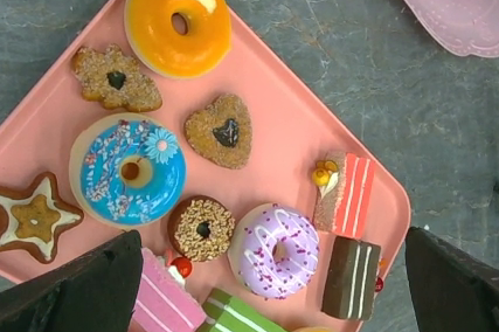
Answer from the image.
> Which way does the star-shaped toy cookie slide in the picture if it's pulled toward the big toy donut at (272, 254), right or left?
right
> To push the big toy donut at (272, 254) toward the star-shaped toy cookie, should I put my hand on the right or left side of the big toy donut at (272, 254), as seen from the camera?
right
